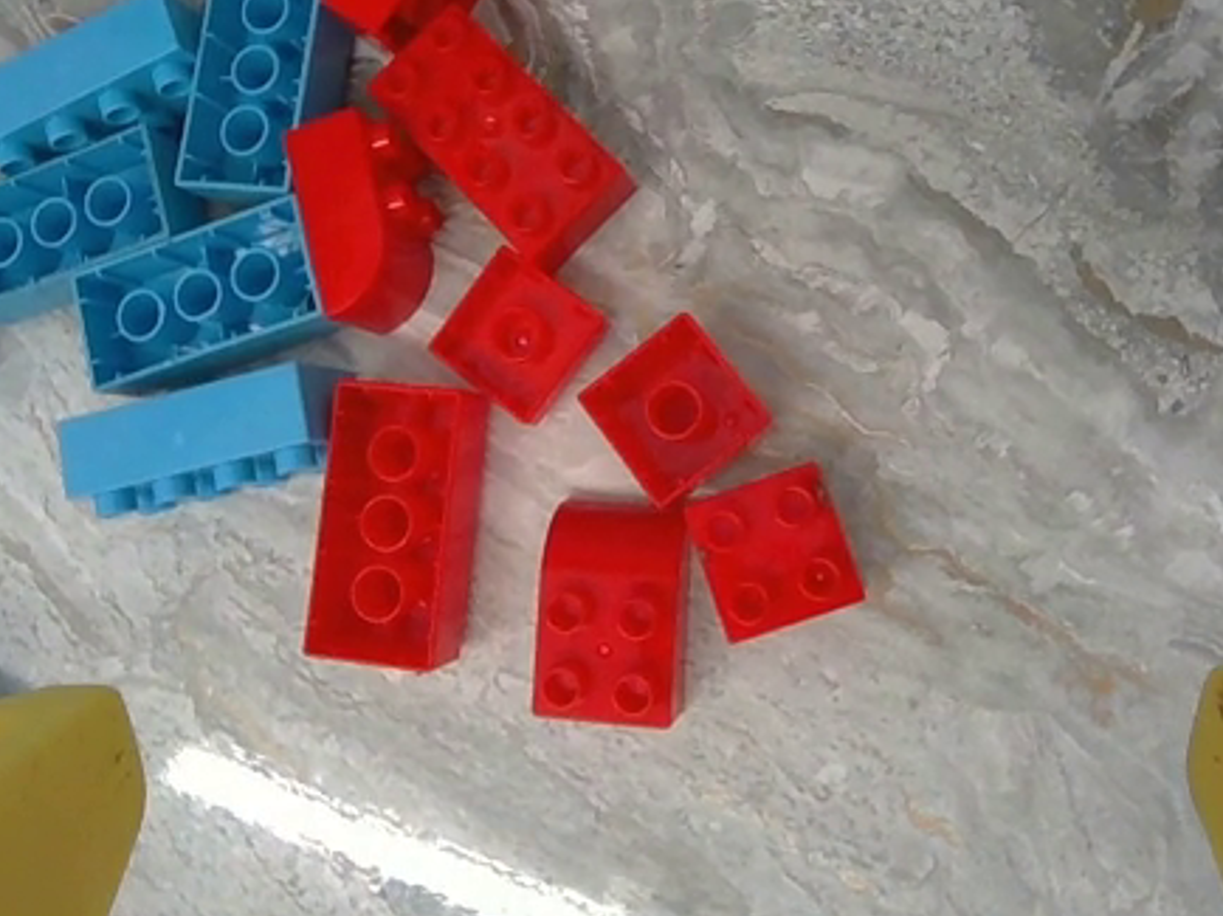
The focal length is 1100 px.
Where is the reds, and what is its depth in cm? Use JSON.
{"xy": [486, 136], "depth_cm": 26.6}
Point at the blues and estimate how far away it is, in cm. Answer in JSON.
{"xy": [164, 224], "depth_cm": 27.2}
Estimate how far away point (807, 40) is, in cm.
27.6
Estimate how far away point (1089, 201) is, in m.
0.257
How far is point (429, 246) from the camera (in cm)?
28.0
